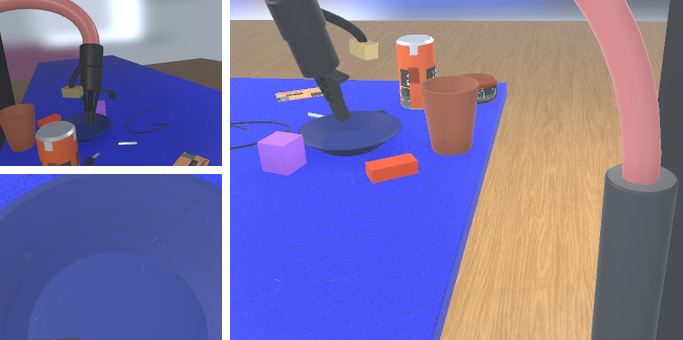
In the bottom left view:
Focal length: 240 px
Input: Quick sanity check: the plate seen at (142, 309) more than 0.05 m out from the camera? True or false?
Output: true
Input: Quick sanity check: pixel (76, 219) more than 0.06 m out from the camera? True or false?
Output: true
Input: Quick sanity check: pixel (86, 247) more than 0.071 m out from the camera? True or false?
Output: true
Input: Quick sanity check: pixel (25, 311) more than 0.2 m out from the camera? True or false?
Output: false
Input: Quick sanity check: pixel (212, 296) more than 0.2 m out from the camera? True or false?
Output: false
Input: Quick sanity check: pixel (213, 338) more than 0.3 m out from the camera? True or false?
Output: false
